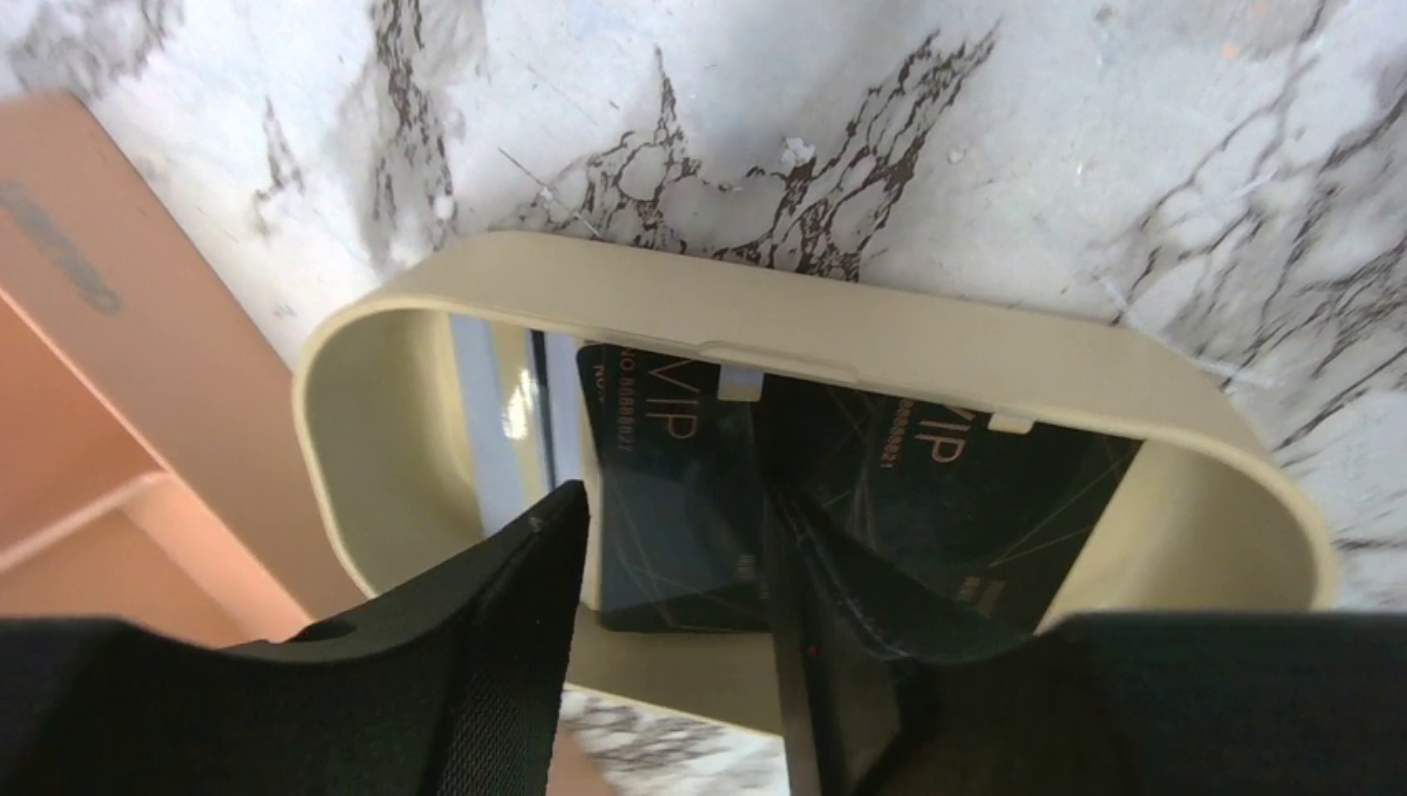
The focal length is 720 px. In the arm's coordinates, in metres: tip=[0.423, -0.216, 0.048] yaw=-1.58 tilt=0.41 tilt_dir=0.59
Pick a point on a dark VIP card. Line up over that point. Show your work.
Dark VIP card: pixel (681, 488)
Going straight down, the gripper lands at: (681, 481)
Error right in the image ≈ 0.000 m
Error up in the image ≈ -0.002 m
Image right, in the arm's axes = (cos(yaw), sin(yaw)) = (cos(-1.58), sin(-1.58)) = (-0.009, -1.000)
Image up, in the arm's axes = (-sin(yaw), cos(yaw)) = (1.000, -0.009)
Move = error right · image right + error up · image up = 0.000 · (-0.009, -1.000) + (-0.002) · (1.000, -0.009) = (-0.002, 0.000) m
Target = tip + move = (0.423, -0.216) + (-0.002, 0.000) = (0.421, -0.216) m
Length of the move = √((-0.002)² + 0.000²) = 0.002 m
Lined up already (within 0.02 m)? 0.002 < 0.02, so yes
